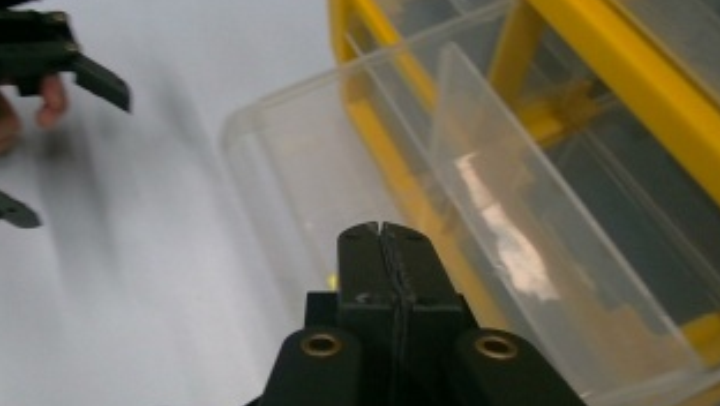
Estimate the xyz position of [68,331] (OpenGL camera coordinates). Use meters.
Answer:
(-0.194, -0.085, -0.316)

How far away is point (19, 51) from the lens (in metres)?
0.296

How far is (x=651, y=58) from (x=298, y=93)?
98 millimetres

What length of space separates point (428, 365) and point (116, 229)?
33.0 centimetres

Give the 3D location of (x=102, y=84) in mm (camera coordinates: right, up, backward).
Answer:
(-165, 76, -313)

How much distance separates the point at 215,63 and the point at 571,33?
34.3 centimetres

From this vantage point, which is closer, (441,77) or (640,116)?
(640,116)

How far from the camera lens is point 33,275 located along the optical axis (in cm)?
33.6

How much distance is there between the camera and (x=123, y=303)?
0.326m

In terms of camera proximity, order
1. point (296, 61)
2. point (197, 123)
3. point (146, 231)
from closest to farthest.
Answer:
1. point (146, 231)
2. point (197, 123)
3. point (296, 61)

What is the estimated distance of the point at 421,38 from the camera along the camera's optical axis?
0.563 feet

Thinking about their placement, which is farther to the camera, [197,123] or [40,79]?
[197,123]

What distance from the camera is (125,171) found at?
37.7 centimetres

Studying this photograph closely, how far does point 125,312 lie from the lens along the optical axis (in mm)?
323

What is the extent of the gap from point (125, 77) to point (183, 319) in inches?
8.99

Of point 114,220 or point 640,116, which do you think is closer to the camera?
point 640,116

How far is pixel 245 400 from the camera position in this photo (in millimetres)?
295

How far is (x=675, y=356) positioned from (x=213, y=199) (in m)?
0.305

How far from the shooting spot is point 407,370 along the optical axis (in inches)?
3.22

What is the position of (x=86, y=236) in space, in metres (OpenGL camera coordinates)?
(-0.198, -0.024, -0.350)

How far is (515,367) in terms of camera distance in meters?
0.069

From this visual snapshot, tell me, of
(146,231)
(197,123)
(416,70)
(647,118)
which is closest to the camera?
(647,118)

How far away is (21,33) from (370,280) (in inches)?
12.64
